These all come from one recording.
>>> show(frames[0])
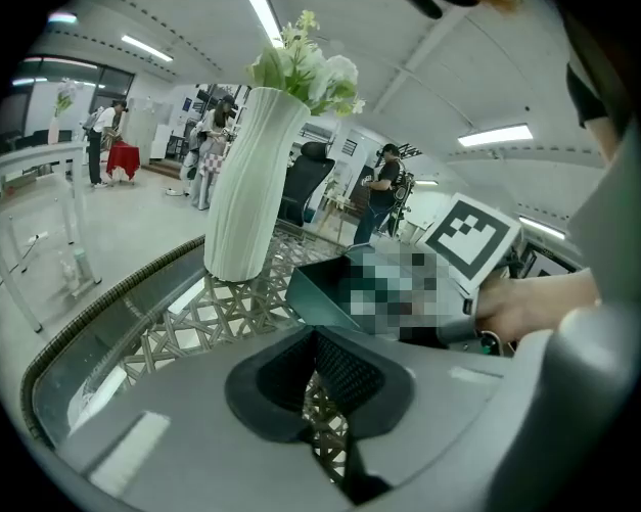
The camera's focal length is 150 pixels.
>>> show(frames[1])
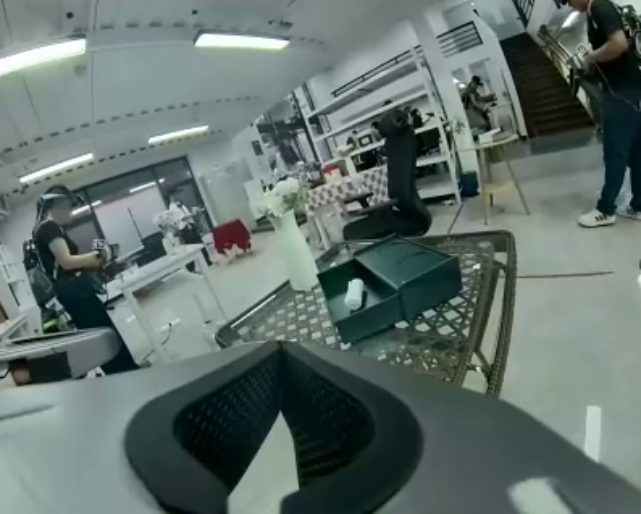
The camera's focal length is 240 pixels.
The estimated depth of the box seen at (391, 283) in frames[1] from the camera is 47.9 centimeters.
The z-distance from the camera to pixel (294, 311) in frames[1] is 65.5 centimeters.
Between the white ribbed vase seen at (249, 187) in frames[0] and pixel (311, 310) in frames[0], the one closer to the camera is the white ribbed vase seen at (249, 187) in frames[0].
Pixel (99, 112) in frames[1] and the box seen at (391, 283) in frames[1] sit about 407.3 centimeters from each other.
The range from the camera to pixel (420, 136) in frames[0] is 254.3 centimeters.
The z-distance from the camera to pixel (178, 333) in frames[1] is 208.2 centimeters.
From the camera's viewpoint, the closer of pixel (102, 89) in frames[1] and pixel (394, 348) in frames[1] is pixel (394, 348) in frames[1].
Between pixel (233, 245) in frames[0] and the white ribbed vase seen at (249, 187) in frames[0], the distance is 7.0 centimeters.
